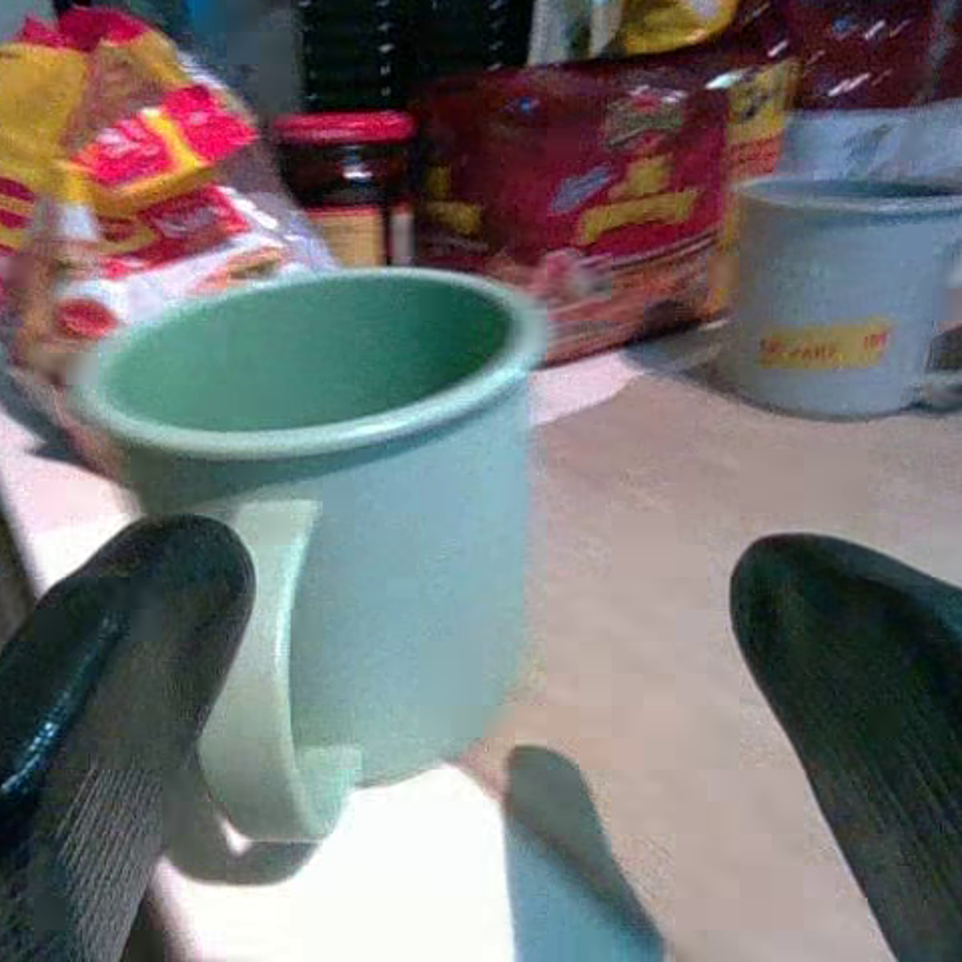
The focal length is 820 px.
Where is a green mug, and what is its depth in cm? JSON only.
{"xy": [371, 602], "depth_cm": 13.7}
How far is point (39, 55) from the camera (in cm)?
29.1
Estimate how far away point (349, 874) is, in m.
0.154
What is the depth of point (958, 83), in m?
0.446
